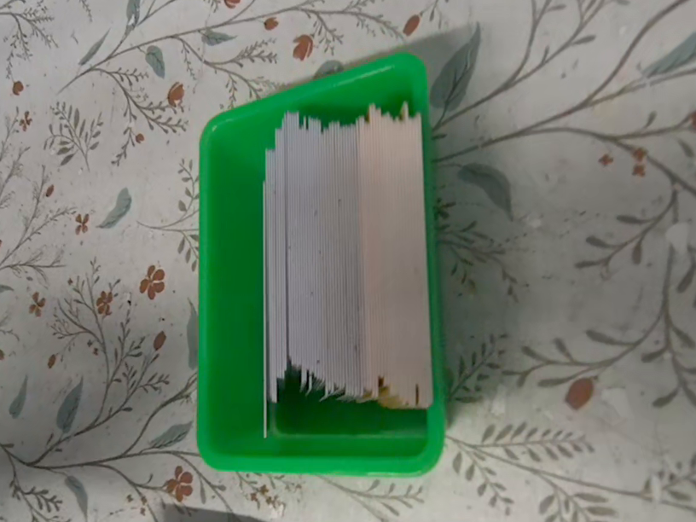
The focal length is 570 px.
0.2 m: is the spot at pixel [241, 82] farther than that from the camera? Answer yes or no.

Yes

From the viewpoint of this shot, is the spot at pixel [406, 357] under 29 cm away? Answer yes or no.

Yes

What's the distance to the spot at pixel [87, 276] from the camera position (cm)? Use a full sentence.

The spot at pixel [87, 276] has a depth from the camera of 31.4 cm.

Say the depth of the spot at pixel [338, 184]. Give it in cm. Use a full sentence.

From where the picture was taken, the spot at pixel [338, 184] is about 19.6 cm away.

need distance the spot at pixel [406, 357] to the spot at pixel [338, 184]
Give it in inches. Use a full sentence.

The straight-line distance between the spot at pixel [406, 357] and the spot at pixel [338, 184] is 2.4 in.

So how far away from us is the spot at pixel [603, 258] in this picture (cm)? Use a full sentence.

From where the picture was taken, the spot at pixel [603, 258] is about 20.0 cm away.

